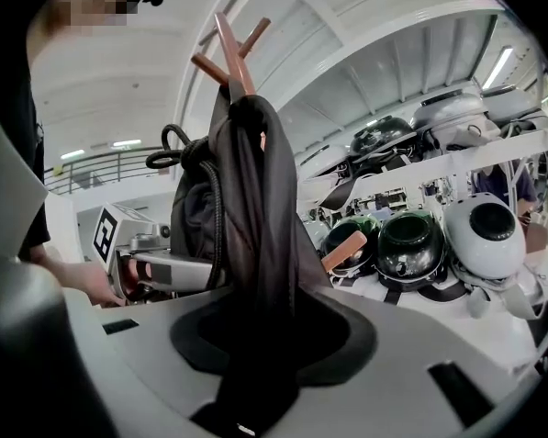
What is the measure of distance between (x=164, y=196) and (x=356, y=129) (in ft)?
13.43

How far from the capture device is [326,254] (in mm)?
730

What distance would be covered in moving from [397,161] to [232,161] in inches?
17.65

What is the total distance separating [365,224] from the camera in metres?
0.68

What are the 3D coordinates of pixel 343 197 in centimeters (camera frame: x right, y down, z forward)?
(20.2, -6.0, 37.6)

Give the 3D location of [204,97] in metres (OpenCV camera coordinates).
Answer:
(-0.671, -1.167, 0.988)

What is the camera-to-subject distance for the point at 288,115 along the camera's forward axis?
1.814 feet

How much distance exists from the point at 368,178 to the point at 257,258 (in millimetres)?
394

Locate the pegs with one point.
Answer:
(212, 69)

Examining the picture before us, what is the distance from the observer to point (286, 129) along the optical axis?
26.80 inches

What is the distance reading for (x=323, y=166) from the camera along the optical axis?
21.29 inches

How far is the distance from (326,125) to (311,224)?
2.175 feet

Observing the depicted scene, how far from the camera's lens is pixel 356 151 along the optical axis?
0.47 metres

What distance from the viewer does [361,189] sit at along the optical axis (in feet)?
1.16

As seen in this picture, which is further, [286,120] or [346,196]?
[286,120]

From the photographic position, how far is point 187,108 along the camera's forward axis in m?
1.16

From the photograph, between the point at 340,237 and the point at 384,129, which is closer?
the point at 384,129

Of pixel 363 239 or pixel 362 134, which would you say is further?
pixel 362 134
